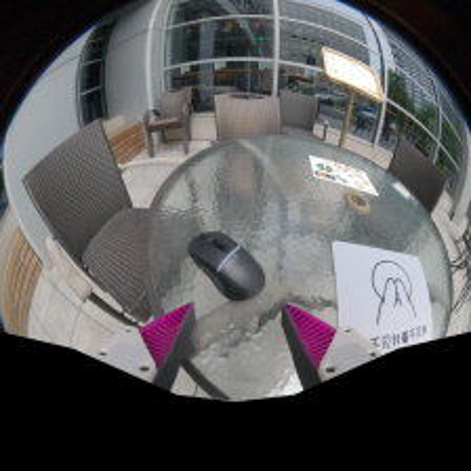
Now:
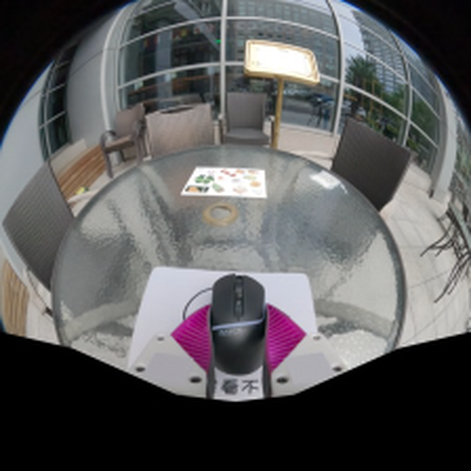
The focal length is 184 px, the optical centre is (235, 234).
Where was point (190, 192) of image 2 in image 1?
[321, 177]
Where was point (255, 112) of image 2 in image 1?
[307, 113]
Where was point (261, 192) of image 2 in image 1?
[373, 190]
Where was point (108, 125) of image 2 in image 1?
[151, 104]
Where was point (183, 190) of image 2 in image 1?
[313, 173]
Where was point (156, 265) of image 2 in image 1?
[332, 239]
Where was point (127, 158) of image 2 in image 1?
[169, 140]
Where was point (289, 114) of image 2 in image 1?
[334, 120]
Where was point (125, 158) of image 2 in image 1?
[166, 140]
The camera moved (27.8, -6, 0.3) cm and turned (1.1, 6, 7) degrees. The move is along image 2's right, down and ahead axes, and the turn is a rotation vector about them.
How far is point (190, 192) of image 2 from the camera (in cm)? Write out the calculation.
In image 1: (321, 177)
Lens distortion: too large to triangulate
Depth ≈ 45.7 cm
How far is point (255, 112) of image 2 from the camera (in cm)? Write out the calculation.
In image 1: (307, 113)
Lens distortion: too large to triangulate
Depth ≈ 200.8 cm
